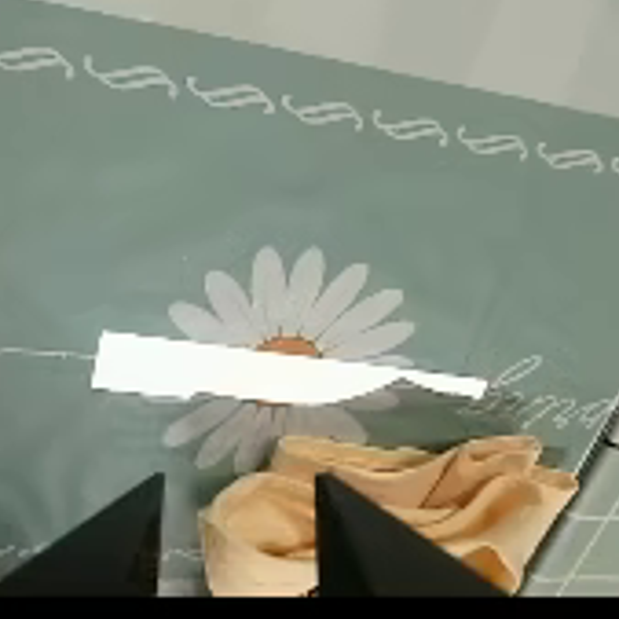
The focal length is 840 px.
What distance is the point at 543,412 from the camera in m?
0.432

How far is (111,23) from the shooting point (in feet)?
0.912

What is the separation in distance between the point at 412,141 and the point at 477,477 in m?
0.173

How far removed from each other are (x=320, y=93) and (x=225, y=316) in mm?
99

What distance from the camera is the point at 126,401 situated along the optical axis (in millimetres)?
361

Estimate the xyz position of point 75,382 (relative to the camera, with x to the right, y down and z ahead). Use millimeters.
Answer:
(-99, 31, 349)

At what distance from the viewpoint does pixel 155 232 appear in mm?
323

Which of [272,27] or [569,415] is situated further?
[569,415]

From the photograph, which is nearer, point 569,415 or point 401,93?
point 401,93

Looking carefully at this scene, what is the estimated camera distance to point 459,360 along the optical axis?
398 millimetres

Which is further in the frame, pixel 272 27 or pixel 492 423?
pixel 492 423

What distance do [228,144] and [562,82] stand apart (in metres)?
0.131

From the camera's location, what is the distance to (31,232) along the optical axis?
308 millimetres

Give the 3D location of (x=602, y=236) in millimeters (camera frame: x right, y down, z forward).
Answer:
(127, -32, 382)

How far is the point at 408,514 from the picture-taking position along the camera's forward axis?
1.310 feet

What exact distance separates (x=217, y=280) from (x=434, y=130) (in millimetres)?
103

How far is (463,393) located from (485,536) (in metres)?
0.068

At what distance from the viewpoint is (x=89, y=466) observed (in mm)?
375

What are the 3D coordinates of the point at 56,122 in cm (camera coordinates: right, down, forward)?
(-8.8, -6.6, 29.0)

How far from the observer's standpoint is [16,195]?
0.300 metres

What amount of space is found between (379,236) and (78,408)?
0.148 metres
